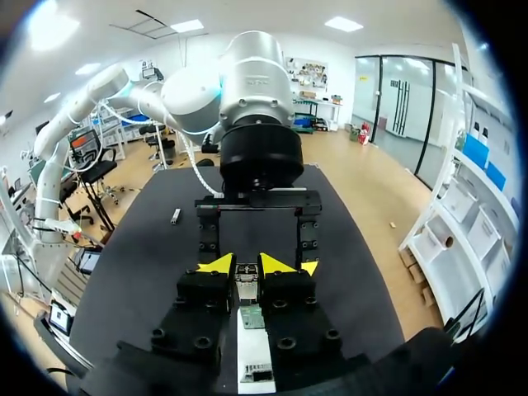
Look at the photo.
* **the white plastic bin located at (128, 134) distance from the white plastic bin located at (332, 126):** 520 centimetres
